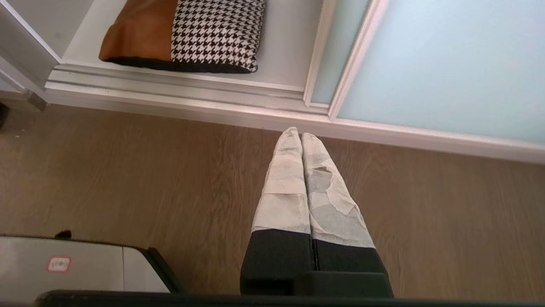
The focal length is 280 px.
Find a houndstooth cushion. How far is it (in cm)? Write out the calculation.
Pixel: (216, 27)
Opposite edges: (172, 34), (259, 36)
Size in pixels = √((259 - 172)² + (36 - 34)²) = 87 px
Actual size ≈ 22.8 cm
Depth = focal length · actual size / size in pixels = 280 · 22.8 / 87 = 73.4 cm
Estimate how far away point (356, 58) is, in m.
0.540
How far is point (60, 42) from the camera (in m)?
0.792
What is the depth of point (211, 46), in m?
0.707
